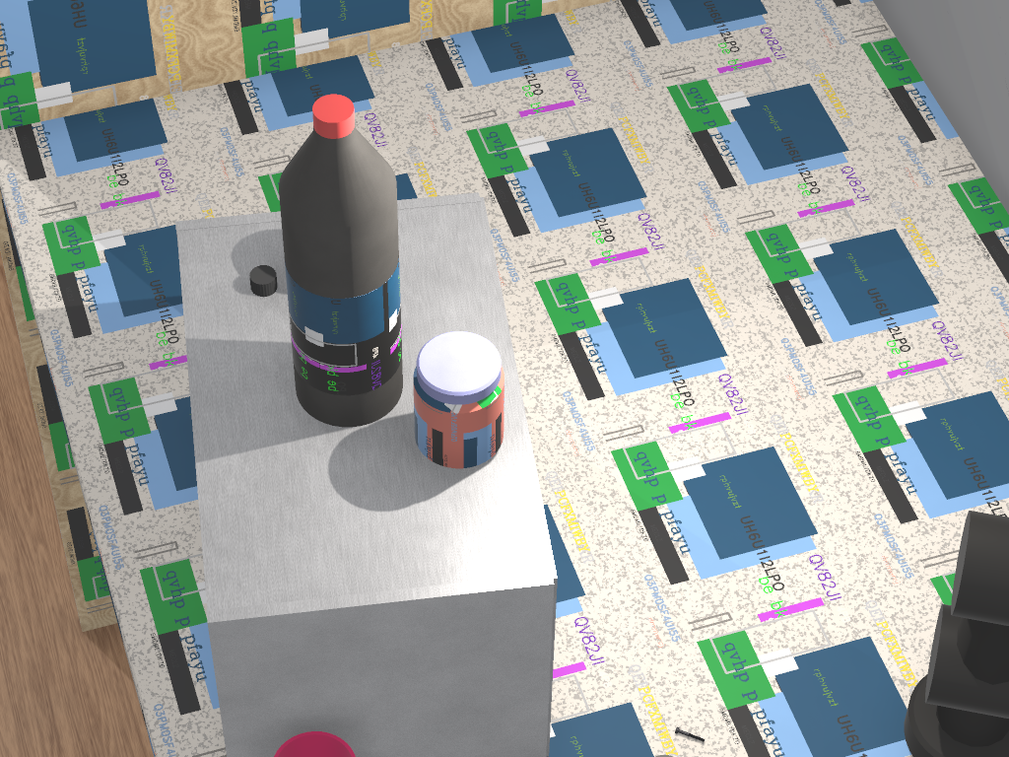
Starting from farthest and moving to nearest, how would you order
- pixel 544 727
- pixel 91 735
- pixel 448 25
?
pixel 91 735 → pixel 448 25 → pixel 544 727

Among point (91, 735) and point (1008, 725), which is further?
point (91, 735)

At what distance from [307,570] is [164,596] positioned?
339 mm

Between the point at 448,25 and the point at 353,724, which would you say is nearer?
the point at 353,724

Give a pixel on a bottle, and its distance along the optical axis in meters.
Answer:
(342,271), 1.830 meters

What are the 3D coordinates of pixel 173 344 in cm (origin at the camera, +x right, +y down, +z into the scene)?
(-32.1, -3.3, 237.0)

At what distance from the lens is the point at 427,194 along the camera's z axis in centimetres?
250.5

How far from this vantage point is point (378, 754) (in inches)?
79.71

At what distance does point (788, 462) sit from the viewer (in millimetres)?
2285

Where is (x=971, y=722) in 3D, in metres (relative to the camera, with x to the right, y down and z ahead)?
(0.386, 0.284, 2.022)

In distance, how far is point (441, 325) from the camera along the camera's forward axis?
6.703ft

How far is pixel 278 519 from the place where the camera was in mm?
1911

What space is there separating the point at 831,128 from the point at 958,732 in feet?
2.539

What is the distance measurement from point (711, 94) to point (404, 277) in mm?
649

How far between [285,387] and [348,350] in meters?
0.118

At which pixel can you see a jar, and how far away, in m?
[458, 399], 1.877 m

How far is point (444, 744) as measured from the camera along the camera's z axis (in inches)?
79.83

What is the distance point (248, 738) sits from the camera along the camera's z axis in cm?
197.8

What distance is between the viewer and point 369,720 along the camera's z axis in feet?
6.504
